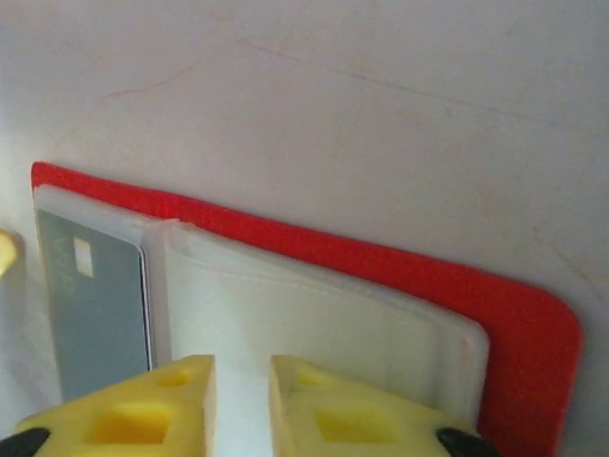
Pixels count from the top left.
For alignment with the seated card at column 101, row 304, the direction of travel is left.
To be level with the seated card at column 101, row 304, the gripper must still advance 4.6 centimeters.
